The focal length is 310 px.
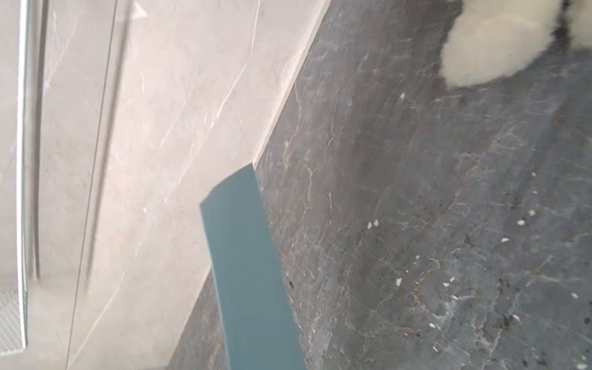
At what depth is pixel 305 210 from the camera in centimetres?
38.1

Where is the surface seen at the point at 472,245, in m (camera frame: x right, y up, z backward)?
(0.120, -0.041, -0.242)

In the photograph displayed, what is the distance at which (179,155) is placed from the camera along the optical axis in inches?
17.36

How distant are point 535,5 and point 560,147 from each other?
7.7 centimetres

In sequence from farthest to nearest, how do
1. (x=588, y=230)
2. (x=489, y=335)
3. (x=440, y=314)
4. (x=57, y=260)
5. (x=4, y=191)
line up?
(x=57, y=260) → (x=4, y=191) → (x=440, y=314) → (x=489, y=335) → (x=588, y=230)

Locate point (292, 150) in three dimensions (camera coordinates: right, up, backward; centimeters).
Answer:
(-0.9, 4.1, -41.4)

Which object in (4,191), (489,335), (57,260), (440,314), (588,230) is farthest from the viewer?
(57,260)

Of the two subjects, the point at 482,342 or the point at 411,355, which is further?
the point at 411,355

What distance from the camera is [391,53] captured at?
0.319 metres

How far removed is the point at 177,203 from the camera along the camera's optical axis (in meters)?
0.483

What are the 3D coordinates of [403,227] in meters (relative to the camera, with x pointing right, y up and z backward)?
(0.087, -0.035, -0.282)

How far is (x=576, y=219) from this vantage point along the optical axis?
0.207 meters

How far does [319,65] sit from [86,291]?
518 mm

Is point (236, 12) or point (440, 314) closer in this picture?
point (440, 314)

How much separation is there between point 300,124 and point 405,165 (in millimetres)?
158

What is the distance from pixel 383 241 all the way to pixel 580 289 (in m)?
0.123

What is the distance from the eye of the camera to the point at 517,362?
0.213 metres

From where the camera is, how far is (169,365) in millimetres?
683

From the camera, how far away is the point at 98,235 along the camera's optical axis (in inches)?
17.55

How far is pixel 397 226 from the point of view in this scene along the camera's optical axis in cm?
28.7

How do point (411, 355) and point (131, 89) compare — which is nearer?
point (411, 355)

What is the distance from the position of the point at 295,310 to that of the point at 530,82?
282 mm
